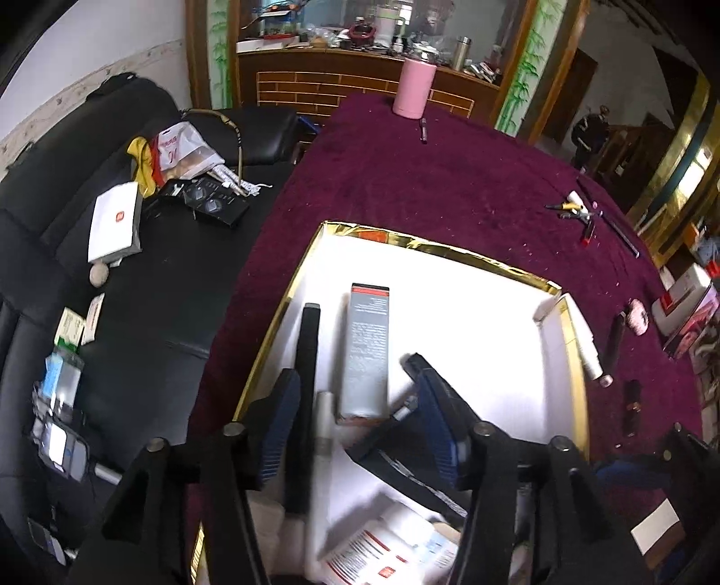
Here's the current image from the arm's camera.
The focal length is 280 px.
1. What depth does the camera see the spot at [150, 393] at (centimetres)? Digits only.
44.1
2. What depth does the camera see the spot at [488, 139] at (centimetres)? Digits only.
52.3
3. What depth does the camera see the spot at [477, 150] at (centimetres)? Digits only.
46.3
